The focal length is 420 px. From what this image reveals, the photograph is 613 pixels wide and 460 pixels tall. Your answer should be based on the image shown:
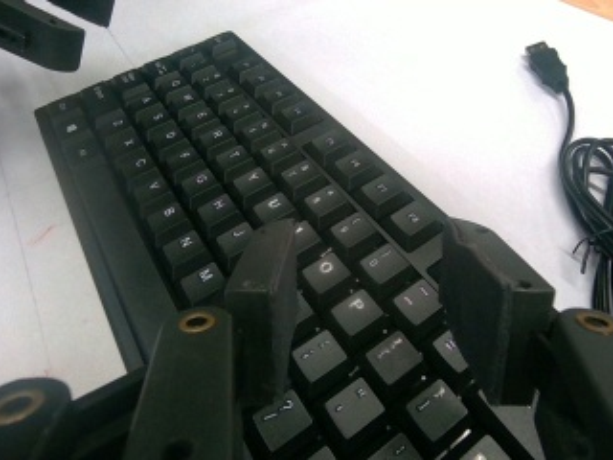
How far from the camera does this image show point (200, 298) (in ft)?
0.492

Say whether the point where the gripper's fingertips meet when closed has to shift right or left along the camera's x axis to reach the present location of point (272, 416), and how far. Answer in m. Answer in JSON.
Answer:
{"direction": "left", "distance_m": 0.026}

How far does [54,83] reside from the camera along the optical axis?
0.286 metres

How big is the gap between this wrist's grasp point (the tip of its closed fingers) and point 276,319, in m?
0.043

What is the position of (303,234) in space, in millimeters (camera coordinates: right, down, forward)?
(-1, 2, 161)

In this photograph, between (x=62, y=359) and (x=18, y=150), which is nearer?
(x=62, y=359)

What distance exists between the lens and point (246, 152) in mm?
194

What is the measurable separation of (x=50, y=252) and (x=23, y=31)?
10.7cm

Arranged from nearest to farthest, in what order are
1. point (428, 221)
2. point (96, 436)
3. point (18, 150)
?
point (96, 436) → point (428, 221) → point (18, 150)

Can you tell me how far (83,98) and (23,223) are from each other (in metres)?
0.077

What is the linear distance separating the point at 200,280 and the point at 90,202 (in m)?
0.073

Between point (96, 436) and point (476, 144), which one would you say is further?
point (476, 144)

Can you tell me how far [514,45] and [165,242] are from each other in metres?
0.254

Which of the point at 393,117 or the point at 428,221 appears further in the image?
the point at 393,117

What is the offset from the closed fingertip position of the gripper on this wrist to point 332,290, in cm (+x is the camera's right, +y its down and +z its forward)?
(-0.7, 1.5, 3.3)

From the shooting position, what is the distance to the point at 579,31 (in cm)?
27.3

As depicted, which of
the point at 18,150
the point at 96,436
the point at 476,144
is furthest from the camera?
the point at 18,150

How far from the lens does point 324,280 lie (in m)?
0.147

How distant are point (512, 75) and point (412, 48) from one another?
0.067m

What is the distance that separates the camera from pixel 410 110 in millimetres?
235

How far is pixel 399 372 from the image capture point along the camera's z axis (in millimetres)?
124

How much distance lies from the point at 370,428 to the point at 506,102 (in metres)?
0.200

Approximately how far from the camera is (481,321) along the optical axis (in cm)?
7.8

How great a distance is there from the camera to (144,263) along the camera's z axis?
0.164 m

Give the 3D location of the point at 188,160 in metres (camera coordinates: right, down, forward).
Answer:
(-0.054, -0.032, 0.196)

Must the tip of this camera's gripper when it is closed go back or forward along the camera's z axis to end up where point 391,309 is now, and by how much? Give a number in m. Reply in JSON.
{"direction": "forward", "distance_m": 0.028}

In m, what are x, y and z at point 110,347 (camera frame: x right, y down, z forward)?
(-0.075, 0.045, 0.164)
